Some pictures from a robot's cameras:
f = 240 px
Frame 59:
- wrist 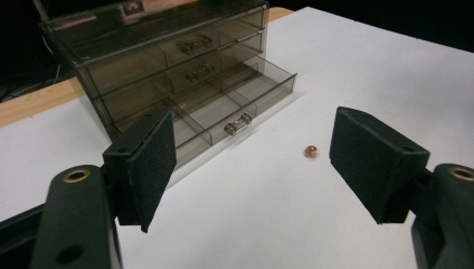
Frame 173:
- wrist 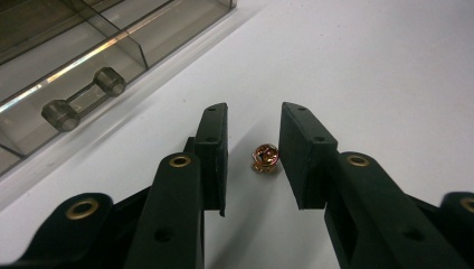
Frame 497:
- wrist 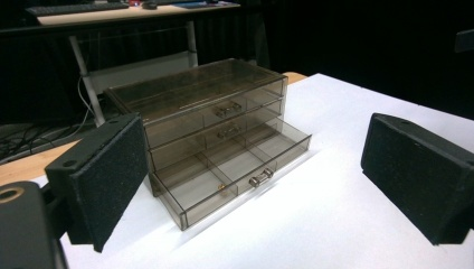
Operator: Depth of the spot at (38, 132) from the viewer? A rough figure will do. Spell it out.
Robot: one hundred sixty-seven centimetres
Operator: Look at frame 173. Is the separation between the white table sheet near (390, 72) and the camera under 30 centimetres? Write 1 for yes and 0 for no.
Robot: 1
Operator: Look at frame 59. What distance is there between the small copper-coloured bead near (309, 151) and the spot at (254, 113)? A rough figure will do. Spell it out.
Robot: eight centimetres
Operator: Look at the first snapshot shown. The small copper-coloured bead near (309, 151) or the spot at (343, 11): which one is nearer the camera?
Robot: the small copper-coloured bead near (309, 151)
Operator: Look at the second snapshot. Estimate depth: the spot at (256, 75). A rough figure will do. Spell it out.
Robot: fourteen centimetres
